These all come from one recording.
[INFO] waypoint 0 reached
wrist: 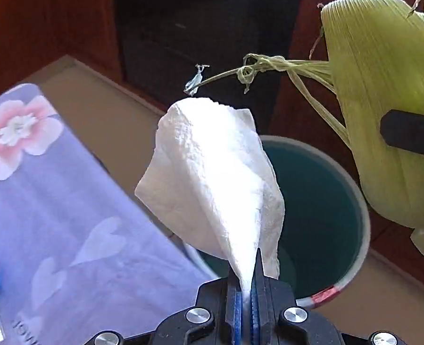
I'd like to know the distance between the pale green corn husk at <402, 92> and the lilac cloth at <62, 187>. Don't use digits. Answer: twelve inches
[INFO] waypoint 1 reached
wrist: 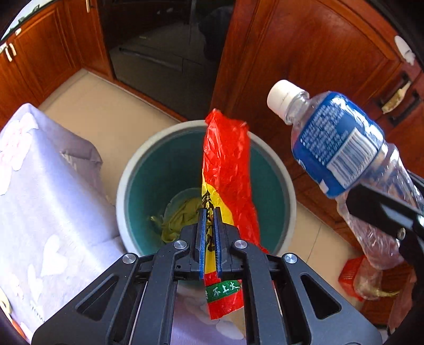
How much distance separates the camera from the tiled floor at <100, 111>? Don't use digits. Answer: twenty-seven inches
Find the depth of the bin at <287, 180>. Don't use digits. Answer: eight inches
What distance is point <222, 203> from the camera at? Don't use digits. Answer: five inches
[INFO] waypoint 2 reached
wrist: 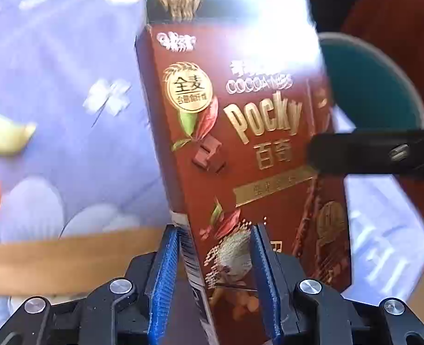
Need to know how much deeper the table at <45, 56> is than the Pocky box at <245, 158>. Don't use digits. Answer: five inches
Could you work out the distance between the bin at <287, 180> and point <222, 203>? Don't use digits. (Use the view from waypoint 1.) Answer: five inches
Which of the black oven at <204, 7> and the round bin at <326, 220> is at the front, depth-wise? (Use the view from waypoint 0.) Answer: the round bin
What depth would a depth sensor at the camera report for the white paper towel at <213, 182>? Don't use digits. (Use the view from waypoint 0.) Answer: four inches
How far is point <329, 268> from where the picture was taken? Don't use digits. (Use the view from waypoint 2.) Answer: six inches
